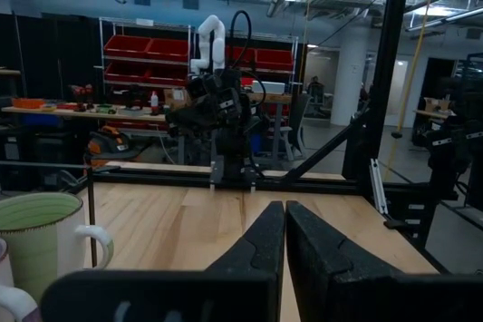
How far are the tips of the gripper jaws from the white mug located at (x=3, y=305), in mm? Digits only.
221
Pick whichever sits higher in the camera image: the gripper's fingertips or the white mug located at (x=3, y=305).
the gripper's fingertips
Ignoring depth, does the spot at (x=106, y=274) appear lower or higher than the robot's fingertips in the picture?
lower
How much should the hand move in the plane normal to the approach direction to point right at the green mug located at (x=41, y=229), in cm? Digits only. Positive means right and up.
-20.7, -8.5
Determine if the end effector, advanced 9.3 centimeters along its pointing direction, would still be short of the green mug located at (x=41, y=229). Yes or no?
yes
